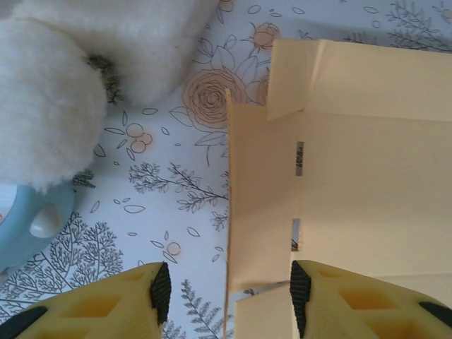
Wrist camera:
Q1. In this image, is the top blank near x=367, y=176 less than 200 millimeters from the tips of the fingers? (Y/N)
A1. Y.

